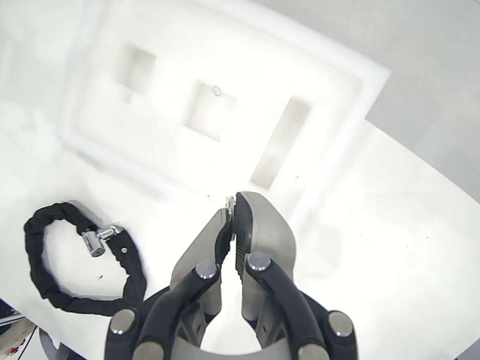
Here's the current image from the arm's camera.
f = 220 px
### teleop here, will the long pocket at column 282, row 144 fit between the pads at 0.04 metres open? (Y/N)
Y

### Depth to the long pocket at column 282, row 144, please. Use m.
0.229 metres

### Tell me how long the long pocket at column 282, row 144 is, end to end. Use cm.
9.6 centimetres

